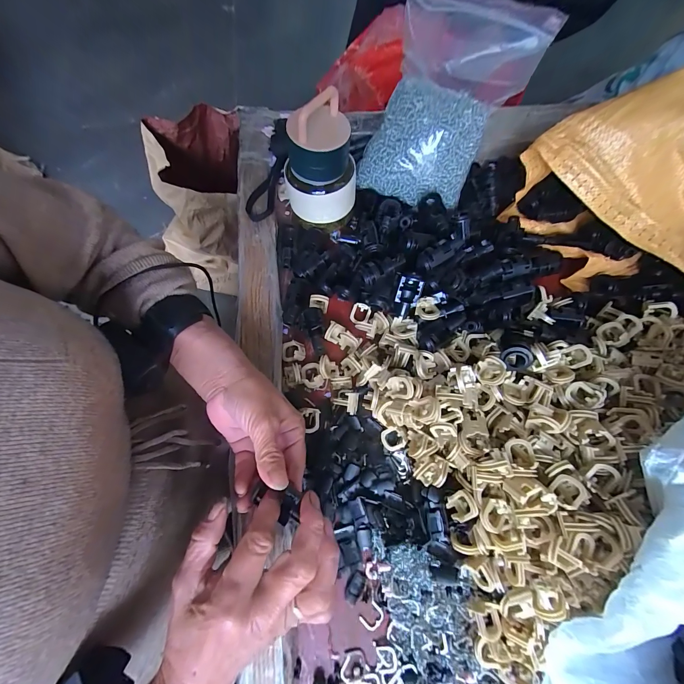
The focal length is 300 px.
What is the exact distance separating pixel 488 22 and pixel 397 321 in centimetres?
32.0

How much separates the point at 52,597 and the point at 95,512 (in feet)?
0.123

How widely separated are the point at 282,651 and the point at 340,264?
0.364 metres

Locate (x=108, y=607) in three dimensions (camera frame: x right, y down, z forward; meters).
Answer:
(-0.171, 0.193, 0.217)

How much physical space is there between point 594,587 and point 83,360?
405 mm

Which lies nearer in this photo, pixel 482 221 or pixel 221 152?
pixel 482 221

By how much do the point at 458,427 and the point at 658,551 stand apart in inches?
5.50

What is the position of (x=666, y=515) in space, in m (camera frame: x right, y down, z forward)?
(0.215, 0.115, 0.198)

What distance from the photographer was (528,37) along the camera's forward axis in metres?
0.319

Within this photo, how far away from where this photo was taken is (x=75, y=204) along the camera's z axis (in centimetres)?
24.6

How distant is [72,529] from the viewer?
0.157 meters

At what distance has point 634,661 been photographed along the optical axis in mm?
256

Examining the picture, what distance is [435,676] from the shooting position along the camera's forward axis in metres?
0.248

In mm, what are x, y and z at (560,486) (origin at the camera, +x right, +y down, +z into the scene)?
(179, 118, 245)

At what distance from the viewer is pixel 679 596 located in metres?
0.178

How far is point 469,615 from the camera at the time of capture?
25.6 cm

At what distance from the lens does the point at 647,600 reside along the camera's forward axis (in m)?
0.183

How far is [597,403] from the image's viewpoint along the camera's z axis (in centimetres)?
26.4

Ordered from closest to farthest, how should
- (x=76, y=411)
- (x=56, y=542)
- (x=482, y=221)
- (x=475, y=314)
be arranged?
(x=56, y=542), (x=76, y=411), (x=475, y=314), (x=482, y=221)

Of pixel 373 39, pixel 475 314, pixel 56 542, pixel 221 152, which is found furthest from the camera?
pixel 221 152

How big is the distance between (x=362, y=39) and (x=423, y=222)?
472mm

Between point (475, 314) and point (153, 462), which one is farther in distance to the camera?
point (475, 314)

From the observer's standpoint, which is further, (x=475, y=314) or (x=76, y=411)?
(x=475, y=314)
